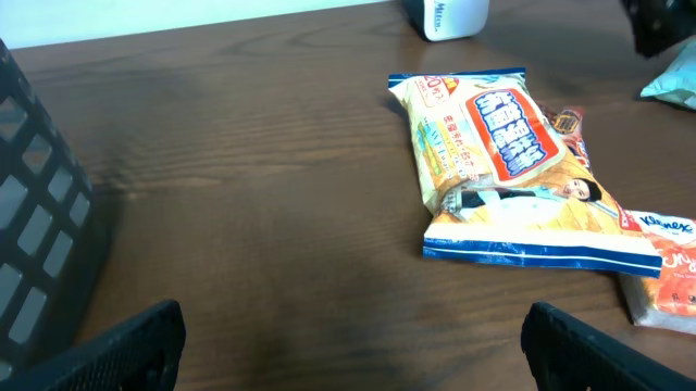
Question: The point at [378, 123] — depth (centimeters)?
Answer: approx. 35.1 centimeters

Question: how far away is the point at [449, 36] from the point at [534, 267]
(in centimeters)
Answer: approx. 33.5 centimeters

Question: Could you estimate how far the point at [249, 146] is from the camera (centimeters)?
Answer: approx. 33.5 centimeters

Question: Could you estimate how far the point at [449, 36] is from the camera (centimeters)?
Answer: approx. 45.6 centimeters

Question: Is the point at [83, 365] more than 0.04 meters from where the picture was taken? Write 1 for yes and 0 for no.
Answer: 1

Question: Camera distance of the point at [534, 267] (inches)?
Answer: approx. 9.5 inches

